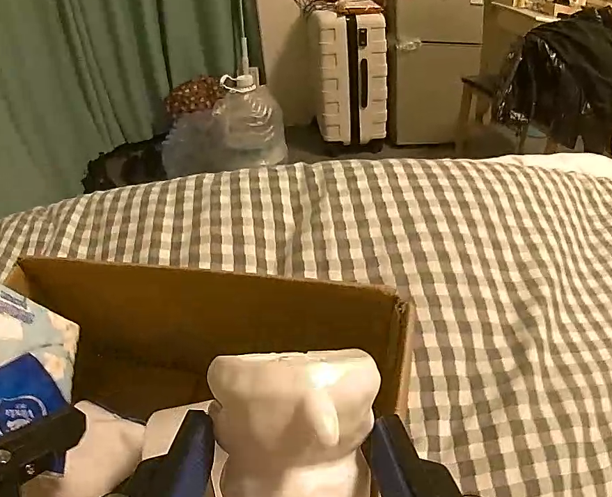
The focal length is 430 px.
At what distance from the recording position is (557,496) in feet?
0.66

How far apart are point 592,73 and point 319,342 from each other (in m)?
1.32

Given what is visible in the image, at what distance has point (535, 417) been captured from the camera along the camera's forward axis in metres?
0.24

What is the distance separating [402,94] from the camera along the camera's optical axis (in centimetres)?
186.6

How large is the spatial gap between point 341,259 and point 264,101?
1.37 meters

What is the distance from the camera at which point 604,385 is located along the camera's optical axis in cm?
25.7

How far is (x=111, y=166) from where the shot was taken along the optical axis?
1.96 metres

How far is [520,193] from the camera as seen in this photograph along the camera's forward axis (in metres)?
0.42

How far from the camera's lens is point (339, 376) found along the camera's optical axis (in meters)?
0.10

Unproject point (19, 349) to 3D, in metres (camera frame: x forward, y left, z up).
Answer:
(0.150, 0.122, -0.040)

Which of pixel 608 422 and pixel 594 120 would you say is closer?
pixel 608 422

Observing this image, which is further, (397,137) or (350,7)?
(397,137)

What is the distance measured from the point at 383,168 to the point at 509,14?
176.4 centimetres

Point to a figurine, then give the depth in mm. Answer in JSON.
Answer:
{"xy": [294, 458], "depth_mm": 97}

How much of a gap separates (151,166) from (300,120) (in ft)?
2.63

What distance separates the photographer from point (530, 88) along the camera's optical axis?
1.10 m

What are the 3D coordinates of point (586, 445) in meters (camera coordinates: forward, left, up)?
(0.224, -0.195, -0.126)

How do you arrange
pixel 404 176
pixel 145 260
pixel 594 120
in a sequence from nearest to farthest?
pixel 145 260, pixel 404 176, pixel 594 120
